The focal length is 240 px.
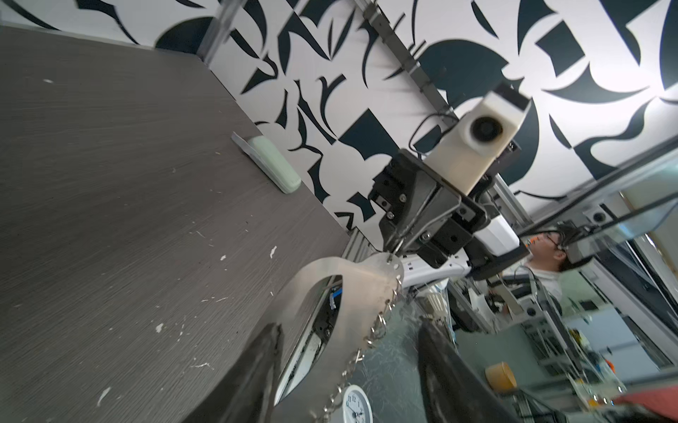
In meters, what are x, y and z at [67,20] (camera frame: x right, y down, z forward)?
(-0.558, -0.337, 0.470)

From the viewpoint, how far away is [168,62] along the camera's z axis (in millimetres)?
621

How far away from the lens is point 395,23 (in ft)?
2.008

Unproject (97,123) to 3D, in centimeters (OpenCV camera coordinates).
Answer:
(-43.4, -12.7, 40.9)

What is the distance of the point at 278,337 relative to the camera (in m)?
0.092

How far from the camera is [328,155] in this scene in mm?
794

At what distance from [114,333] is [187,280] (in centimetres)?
9.9

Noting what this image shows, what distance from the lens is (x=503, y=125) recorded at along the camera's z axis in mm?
164

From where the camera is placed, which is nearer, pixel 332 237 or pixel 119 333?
pixel 119 333

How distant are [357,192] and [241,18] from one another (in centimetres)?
61.8

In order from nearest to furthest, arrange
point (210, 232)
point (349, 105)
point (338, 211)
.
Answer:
point (210, 232) → point (349, 105) → point (338, 211)

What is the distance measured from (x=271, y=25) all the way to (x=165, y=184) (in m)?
0.544

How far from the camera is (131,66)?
1.726 feet

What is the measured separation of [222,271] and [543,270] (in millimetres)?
899

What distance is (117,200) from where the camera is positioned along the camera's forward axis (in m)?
0.368

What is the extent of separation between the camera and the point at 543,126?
60.4 cm
